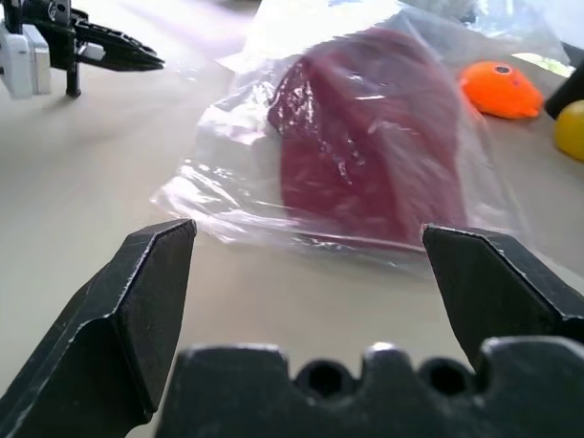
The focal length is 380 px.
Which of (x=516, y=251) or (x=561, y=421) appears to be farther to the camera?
(x=516, y=251)

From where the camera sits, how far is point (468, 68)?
1.239ft

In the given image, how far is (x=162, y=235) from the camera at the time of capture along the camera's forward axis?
0.256 ft

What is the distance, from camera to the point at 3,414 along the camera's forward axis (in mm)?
48

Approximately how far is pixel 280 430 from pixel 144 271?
37mm

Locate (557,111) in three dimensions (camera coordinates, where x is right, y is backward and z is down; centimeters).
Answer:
(25.8, -36.7, -10.4)

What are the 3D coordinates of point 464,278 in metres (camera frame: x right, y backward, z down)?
(0.037, -0.083, 0.013)

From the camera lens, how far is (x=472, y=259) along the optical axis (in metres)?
0.080

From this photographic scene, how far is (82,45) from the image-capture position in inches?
10.62

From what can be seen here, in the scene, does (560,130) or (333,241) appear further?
(560,130)

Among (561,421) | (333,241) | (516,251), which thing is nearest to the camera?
(561,421)

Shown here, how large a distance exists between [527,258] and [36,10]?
0.306 meters

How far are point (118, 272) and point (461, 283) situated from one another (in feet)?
0.232

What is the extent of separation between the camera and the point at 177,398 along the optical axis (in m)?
0.045

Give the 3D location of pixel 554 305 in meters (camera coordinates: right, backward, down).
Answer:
(0.042, -0.060, 0.014)

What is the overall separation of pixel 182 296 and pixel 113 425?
3.1cm

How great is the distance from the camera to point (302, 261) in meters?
0.208

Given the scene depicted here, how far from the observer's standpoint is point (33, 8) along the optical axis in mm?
238

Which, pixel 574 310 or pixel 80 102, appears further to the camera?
pixel 80 102

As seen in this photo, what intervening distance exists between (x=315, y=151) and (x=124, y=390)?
183 mm

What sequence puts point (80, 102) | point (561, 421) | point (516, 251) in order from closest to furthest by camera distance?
point (561, 421) → point (516, 251) → point (80, 102)

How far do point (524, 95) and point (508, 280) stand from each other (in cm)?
36.0

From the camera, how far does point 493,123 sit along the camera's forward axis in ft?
1.178
